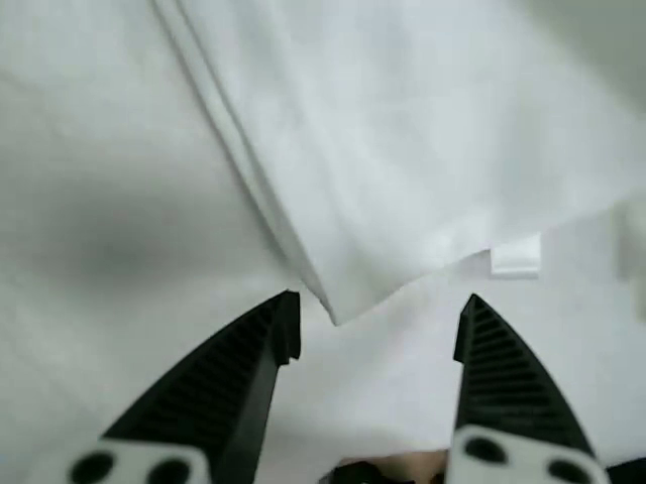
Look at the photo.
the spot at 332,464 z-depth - 18.7 cm.
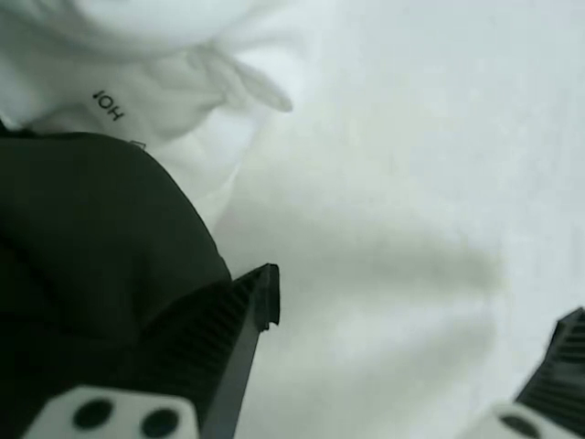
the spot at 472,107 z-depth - 12.2 cm.
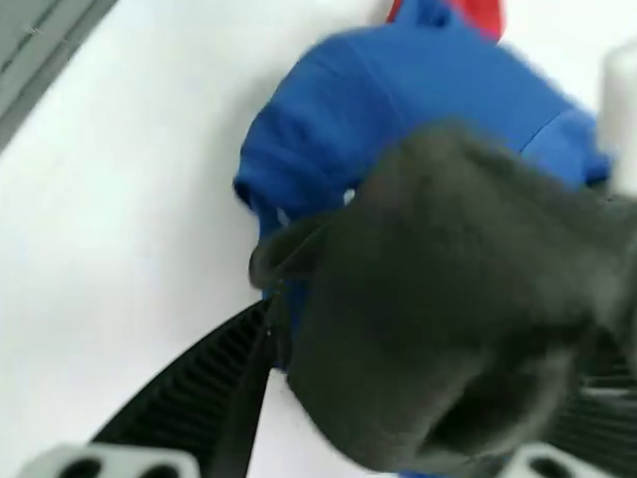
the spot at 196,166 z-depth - 30.1 cm.
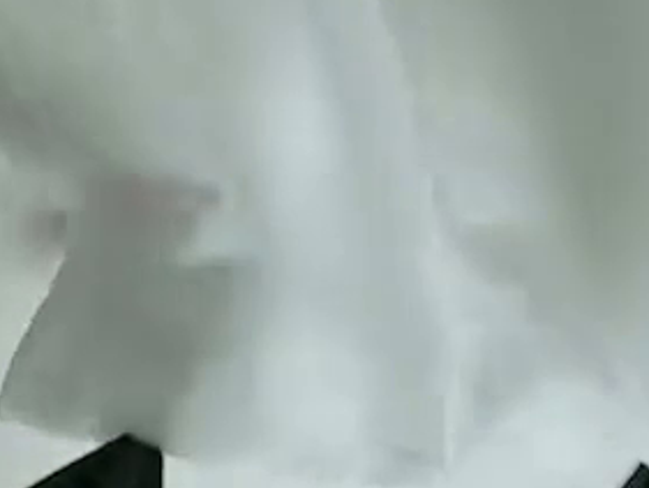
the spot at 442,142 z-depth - 14.5 cm.
